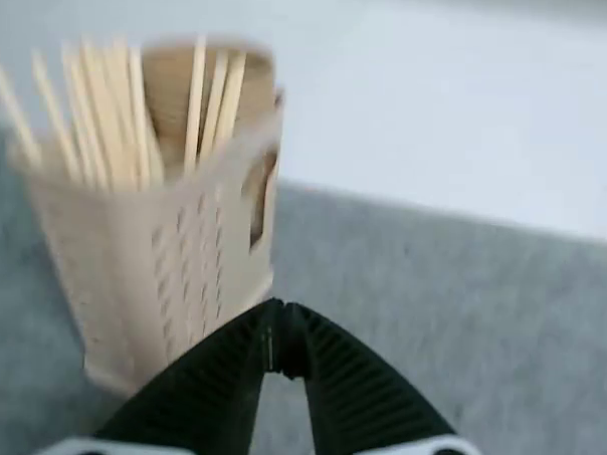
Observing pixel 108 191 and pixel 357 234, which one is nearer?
pixel 108 191

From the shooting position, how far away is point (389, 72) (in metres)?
0.409

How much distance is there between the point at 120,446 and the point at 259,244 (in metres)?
0.237

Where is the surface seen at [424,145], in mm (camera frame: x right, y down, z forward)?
(118, -81, 440)

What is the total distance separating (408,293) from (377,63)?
0.206 m

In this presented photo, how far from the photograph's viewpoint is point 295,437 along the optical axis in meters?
0.263

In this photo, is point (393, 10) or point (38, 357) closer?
point (38, 357)

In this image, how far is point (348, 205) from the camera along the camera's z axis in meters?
0.474

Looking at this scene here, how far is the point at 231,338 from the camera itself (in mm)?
107

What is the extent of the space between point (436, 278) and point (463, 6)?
0.743 ft

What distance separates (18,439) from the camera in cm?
24.6

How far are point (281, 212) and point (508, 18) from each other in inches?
10.16

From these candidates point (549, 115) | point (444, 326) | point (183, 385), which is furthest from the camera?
point (549, 115)

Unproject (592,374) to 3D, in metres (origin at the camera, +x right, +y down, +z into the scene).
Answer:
(0.207, 0.105, 0.320)

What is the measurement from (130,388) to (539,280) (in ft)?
1.122

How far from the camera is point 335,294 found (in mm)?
362

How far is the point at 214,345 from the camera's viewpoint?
10.5cm

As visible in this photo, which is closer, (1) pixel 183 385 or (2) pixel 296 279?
(1) pixel 183 385

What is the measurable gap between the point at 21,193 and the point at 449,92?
0.400m

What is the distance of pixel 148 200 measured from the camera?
182 millimetres

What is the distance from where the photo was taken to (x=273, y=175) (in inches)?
11.50

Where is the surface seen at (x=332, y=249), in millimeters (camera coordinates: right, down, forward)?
(26, 20, 410)

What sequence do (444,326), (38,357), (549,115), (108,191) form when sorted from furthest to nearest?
1. (549,115)
2. (444,326)
3. (38,357)
4. (108,191)
